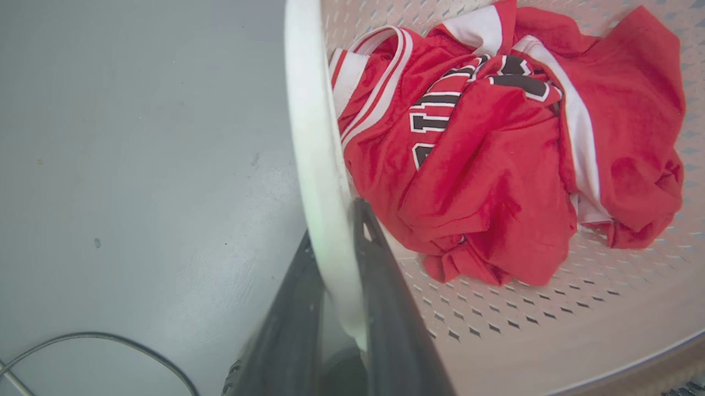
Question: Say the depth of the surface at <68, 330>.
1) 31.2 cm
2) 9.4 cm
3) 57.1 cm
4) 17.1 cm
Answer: 1)

